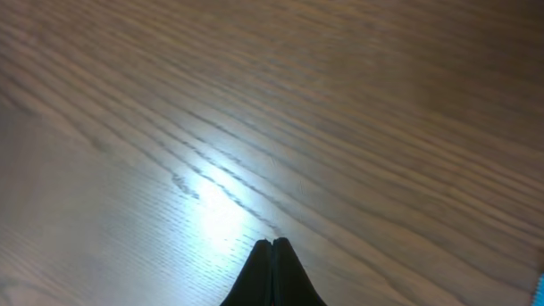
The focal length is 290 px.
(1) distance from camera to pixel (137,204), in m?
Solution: 0.245
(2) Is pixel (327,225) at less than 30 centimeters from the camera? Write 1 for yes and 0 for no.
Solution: 1
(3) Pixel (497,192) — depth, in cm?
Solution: 17.5
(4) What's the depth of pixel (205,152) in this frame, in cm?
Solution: 21.7
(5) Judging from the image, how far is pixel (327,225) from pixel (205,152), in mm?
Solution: 104
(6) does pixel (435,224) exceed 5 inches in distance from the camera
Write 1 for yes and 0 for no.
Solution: 1
